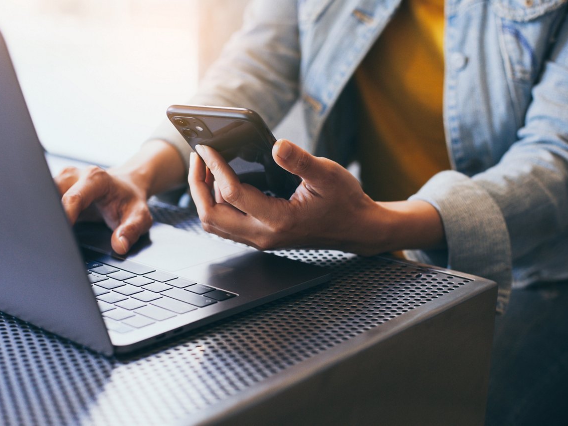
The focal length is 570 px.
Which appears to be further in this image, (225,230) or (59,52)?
(59,52)

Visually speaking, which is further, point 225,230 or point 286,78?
point 286,78

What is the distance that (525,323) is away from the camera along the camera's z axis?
0.81 meters

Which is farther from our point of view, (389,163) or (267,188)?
(389,163)

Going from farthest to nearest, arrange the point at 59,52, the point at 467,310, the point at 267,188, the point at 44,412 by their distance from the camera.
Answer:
the point at 59,52
the point at 267,188
the point at 467,310
the point at 44,412

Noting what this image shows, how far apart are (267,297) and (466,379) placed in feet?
0.63

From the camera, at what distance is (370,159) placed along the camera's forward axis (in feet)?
3.67

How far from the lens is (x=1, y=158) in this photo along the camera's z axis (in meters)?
0.35

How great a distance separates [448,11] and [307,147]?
0.36 meters

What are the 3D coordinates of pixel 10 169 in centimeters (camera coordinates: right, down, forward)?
(-17, -3, 35)

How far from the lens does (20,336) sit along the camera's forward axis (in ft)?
1.35

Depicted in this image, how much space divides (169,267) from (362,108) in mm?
651

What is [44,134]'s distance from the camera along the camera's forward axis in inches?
88.3

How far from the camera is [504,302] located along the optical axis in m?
0.67

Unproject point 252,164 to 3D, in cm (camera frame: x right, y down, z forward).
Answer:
(-3, -4, 52)

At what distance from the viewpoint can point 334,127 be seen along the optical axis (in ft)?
3.58

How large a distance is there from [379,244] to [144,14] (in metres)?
1.38

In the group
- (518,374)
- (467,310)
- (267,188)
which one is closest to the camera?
(467,310)

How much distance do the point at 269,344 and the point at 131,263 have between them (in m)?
0.19

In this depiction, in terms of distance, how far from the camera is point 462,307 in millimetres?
476

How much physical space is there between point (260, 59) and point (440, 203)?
1.75ft

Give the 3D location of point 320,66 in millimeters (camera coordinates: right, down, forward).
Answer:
(65, -261, 1020)

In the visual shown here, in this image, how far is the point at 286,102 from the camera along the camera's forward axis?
43.0 inches
